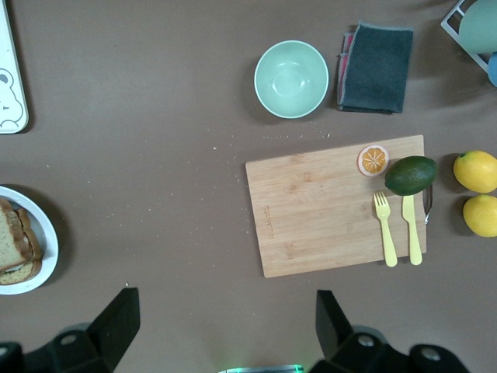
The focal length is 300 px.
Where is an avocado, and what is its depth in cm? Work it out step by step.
Location: (411, 174)
Edge pixels: (410, 156), (410, 194)
Apparent span = 194 - 156 = 38 px
Physical span: about 6.5 cm
Distance from the camera = focal length * physical span / apparent span = 300 * 6.5 / 38 = 51.3 cm
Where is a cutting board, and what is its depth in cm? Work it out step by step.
Location: (318, 223)
Edge pixels: (333, 148), (351, 264)
Apparent span = sqrt((351 - 333)^2 + (264 - 148)^2) = 117 px
Physical span: about 23.6 cm
Distance from the camera = focal length * physical span / apparent span = 300 * 23.6 / 117 = 60.5 cm
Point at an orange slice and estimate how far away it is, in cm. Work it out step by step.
Location: (373, 158)
Edge pixels: (373, 145), (373, 176)
Apparent span = 176 - 145 = 31 px
Physical span: about 5.6 cm
Distance from the camera = focal length * physical span / apparent span = 300 * 5.6 / 31 = 54.2 cm
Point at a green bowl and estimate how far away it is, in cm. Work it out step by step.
Location: (290, 79)
Edge pixels: (274, 45), (308, 112)
Apparent span = sqrt((308 - 274)^2 + (112 - 45)^2) = 75 px
Physical span: about 12.1 cm
Distance from the camera = focal length * physical span / apparent span = 300 * 12.1 / 75 = 48.4 cm
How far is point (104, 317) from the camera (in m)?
0.120
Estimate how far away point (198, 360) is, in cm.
66.9
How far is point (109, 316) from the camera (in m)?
0.121
